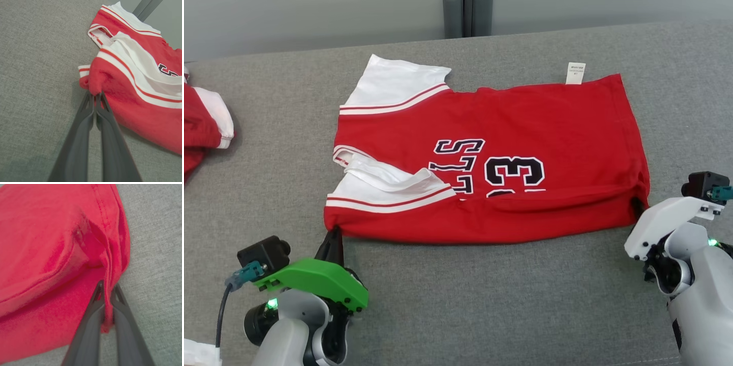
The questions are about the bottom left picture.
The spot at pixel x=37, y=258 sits thirteen centimetres from the camera.
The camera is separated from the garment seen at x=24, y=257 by fourteen centimetres.
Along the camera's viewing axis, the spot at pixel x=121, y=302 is eight centimetres out.
